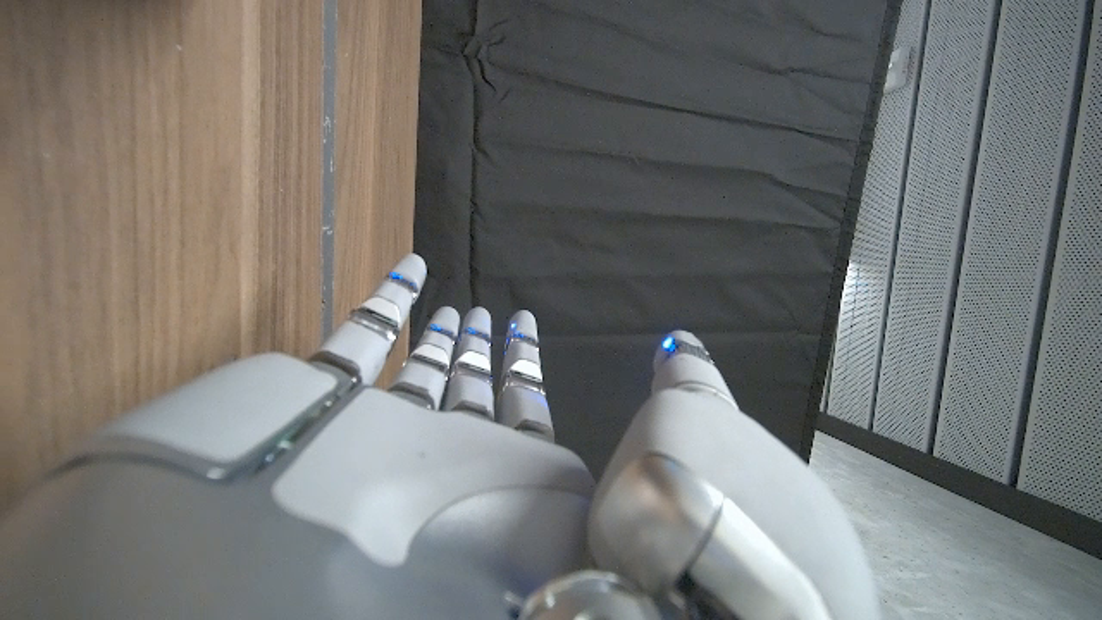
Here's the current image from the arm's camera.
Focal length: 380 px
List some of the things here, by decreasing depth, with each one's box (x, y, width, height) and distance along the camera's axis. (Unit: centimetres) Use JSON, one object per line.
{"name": "perforated metal panel", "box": [826, 0, 102, 427], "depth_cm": 149.2}
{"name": "perforated metal panel", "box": [873, 0, 122, 450], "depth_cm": 123.1}
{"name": "black fabric curtain", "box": [413, 0, 484, 472], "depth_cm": 66.9}
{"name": "wooden cabinet", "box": [0, 0, 420, 510], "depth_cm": 14.2}

